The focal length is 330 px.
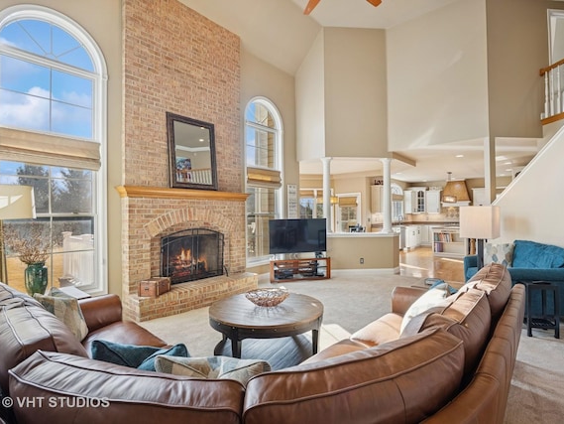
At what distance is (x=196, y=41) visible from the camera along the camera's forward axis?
15.9 ft

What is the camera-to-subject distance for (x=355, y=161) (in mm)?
7244

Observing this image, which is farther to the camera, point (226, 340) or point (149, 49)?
point (149, 49)

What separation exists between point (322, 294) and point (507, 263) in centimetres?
252

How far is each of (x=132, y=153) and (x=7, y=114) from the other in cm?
122

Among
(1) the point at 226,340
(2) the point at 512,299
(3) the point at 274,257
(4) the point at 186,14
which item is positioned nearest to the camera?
(2) the point at 512,299

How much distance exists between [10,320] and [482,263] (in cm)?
461

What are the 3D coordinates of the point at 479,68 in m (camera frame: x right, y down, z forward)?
(3.29, -2.39, 5.38)

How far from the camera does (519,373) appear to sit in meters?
2.46

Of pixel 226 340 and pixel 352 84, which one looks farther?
pixel 352 84

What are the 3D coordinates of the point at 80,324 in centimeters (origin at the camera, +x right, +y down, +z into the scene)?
(-130, 73, 212)

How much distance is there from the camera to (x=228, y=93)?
531 cm

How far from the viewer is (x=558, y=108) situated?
5.00 metres

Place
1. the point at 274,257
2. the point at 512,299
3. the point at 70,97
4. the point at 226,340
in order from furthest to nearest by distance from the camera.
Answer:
the point at 274,257
the point at 70,97
the point at 226,340
the point at 512,299

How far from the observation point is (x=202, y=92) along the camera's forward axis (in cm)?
495

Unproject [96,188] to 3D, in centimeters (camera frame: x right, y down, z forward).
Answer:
(-225, -29, 398)

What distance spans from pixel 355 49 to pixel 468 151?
9.98 feet

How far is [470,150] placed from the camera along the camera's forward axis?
6.37 metres

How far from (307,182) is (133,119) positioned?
258 inches

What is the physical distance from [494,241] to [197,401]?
20.2ft

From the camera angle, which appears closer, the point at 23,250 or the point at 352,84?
the point at 23,250

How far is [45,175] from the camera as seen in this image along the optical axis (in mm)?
3563

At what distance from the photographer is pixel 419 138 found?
6.07 metres
